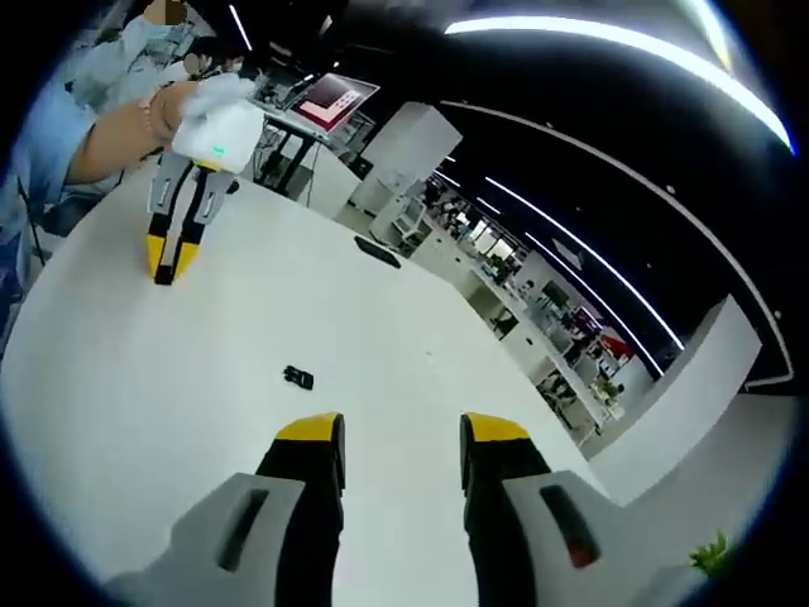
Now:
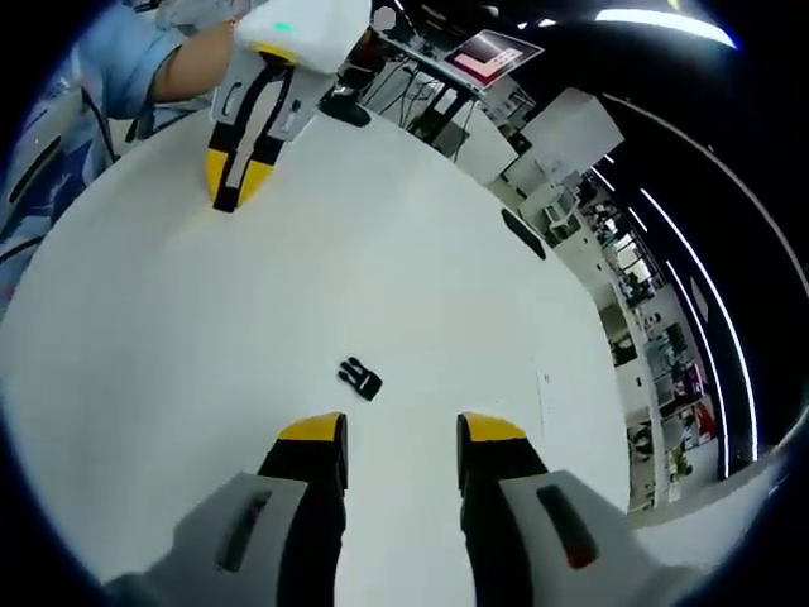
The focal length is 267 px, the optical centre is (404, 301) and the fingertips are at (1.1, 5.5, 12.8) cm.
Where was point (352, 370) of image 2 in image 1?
[292, 373]
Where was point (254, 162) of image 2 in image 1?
[185, 243]
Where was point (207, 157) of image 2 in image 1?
[148, 242]
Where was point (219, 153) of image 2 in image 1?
[157, 238]
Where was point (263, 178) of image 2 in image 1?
[193, 255]
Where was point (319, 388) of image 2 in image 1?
[270, 391]
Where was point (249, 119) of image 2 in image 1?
[175, 208]
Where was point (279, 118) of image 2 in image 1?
[201, 207]
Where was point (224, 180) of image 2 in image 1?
[160, 260]
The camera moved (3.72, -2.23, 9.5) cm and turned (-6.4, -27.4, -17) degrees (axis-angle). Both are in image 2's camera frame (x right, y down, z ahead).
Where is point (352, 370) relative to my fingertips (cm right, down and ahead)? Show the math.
In image 1: (292, 373)
Lens distortion: too large to triangulate
Depth by eye ≈ 17.8 cm
Right of the camera ≈ -3.6 cm
Down from the camera ≈ 4.8 cm
Offset = (right, down, depth) − fingertips = (-3.6, 4.8, 17.8) − (1.1, 5.5, 12.8) = (-4.7, -0.7, 5.0) cm
Would closing now pinch that exact spot? no
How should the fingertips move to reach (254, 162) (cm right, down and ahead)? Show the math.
In image 1: (185, 243)
Lens distortion: too large to triangulate
Depth by eye ≈ 15.7 cm
Right of the camera ≈ -11.2 cm
Down from the camera ≈ -10.4 cm
Offset = (right, down, depth) − fingertips = (-11.2, -10.4, 15.7) − (1.1, 5.5, 12.8) = (-12.3, -15.9, 2.9) cm
Would closing now pinch that exact spot? no
